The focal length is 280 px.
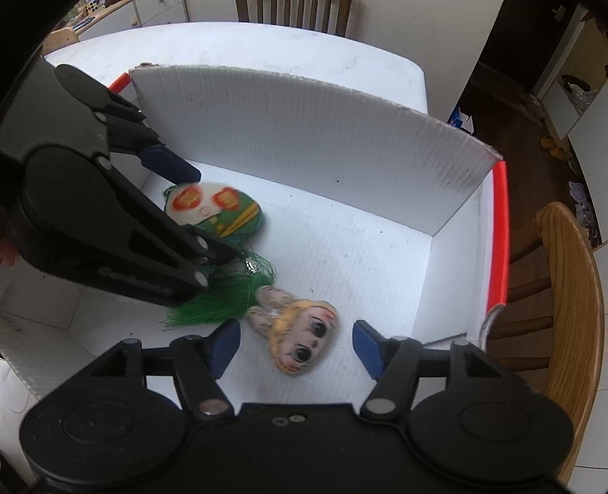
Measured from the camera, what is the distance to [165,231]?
0.112 meters

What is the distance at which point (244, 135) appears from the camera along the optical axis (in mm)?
201

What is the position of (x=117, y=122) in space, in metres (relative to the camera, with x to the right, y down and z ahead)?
(-0.100, -0.076, 0.119)

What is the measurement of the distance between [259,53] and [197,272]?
382 millimetres

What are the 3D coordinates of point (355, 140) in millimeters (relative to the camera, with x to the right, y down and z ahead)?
(37, -78, 171)

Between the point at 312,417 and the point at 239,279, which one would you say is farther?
the point at 239,279

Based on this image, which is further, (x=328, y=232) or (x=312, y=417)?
(x=328, y=232)

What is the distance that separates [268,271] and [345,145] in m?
0.106

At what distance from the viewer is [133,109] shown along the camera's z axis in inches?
5.56

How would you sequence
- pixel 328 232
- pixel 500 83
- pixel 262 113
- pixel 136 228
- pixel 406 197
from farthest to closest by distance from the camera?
pixel 500 83, pixel 328 232, pixel 406 197, pixel 262 113, pixel 136 228

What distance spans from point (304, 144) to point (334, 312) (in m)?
0.119

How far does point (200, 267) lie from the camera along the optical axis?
13.3 cm

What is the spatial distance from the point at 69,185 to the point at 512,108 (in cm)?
259.6

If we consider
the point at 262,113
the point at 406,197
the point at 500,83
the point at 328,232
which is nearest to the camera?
the point at 262,113

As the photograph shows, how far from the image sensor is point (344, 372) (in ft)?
0.614

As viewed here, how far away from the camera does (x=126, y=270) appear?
0.082m

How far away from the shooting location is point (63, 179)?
0.068 metres

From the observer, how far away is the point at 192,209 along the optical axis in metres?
0.172

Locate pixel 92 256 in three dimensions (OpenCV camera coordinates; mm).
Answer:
(-63, -1, 70)

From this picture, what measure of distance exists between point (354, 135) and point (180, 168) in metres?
0.119

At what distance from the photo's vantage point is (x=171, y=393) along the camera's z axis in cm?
16.5

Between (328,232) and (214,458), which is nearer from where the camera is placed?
(214,458)

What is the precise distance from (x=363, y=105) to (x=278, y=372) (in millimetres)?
181
